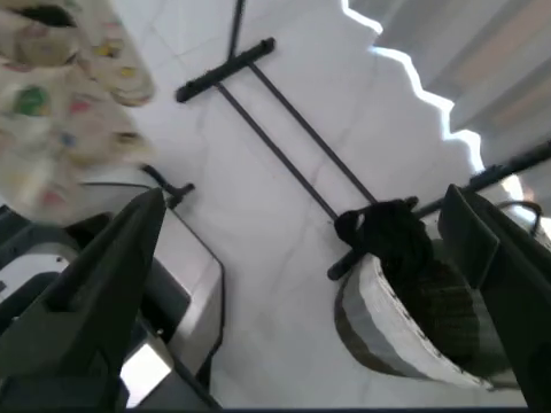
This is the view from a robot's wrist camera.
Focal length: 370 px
The camera's distance to the spot at column 426, row 249 comes out to 68.2 cm.
The spot at column 392, row 322 appears at a camera distance of 69.0 cm.
The 3D distance between the spot at column 347, row 95 and the spot at column 509, row 119 comes to 53.3 cm.
The estimated depth of the spot at column 279, row 99 from the camera is 122.2 cm.
